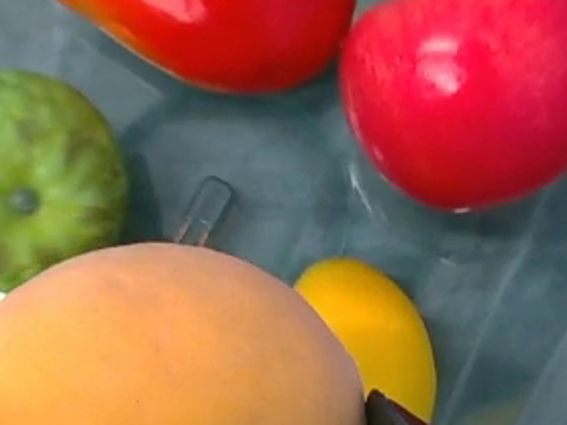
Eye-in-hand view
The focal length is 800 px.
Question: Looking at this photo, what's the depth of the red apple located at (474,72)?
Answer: Approx. 23.0 centimeters.

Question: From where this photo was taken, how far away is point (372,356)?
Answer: Approx. 24.1 centimeters.

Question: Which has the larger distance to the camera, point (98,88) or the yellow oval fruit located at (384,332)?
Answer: Point (98,88).

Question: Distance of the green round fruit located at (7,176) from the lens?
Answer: Approx. 24.3 centimeters.

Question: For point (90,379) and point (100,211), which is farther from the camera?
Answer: Point (100,211).

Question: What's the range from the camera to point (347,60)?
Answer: Approx. 25.1 centimeters.

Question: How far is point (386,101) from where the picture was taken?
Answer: Approx. 24.2 centimeters.

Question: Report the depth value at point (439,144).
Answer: Approx. 24.1 centimeters.

